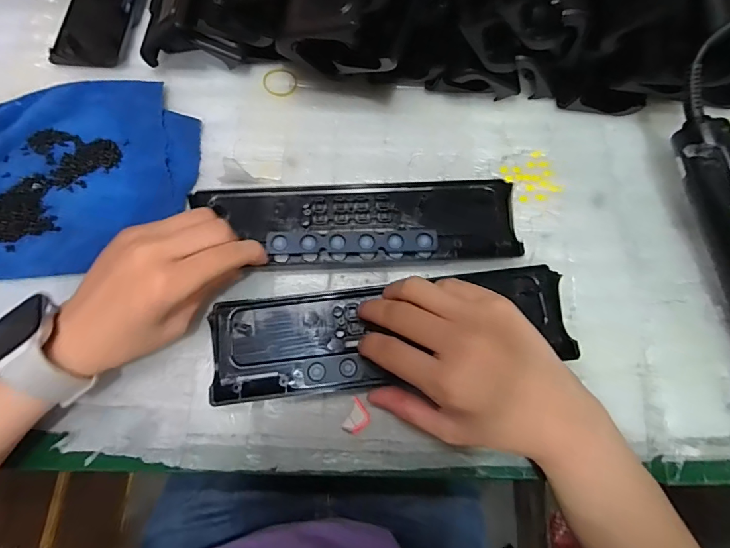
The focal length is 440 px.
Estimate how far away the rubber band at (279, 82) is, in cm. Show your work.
Opposite edges: (262, 82), (297, 82)
Real span ≈ 3.2 cm
Apparent span = 297 − 262 = 35 px
Distance from the camera = focal length × real span / apparent span = 440 × 3.2 / 35 = 40.2 cm
